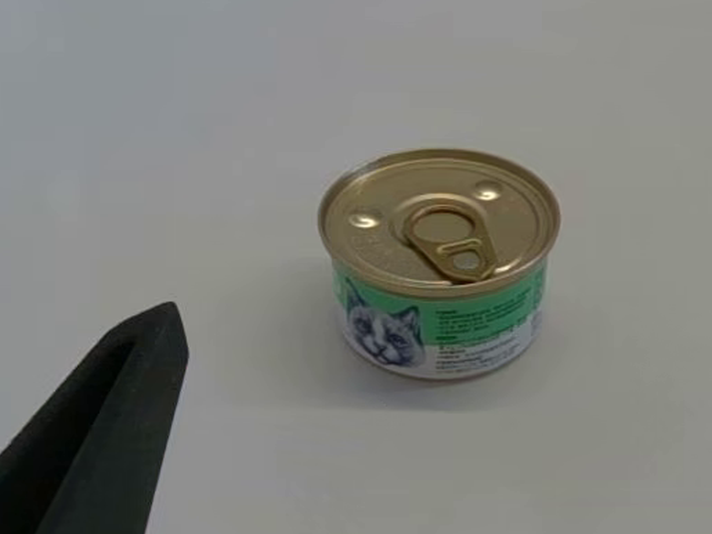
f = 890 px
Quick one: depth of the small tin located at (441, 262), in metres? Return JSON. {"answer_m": 0.234}
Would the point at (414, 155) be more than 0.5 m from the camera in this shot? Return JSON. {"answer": false}
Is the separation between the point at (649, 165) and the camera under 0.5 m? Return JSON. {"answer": true}
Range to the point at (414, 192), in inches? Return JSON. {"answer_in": 10.1}
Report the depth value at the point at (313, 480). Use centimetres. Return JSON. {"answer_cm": 21.9}
